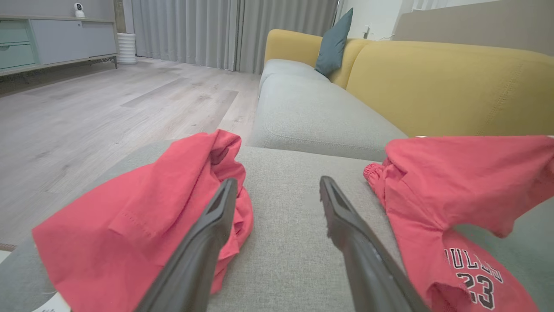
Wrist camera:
Please tell me the depth of the point at [61, 126] as seen from the camera. A rough figure will do. Don't use digits. One hundred ten centimetres.
Quick one: the point at [181, 260] nearer the lens than the point at [143, 37]? (yes/no) Yes.
So how far away from us is the point at [429, 17] in this picture? A rough figure will do. Don't use digits. One hundred twenty-three centimetres.
Of the point at [496, 287] and the point at [97, 122], is the latter farther from the camera? (yes/no) Yes.
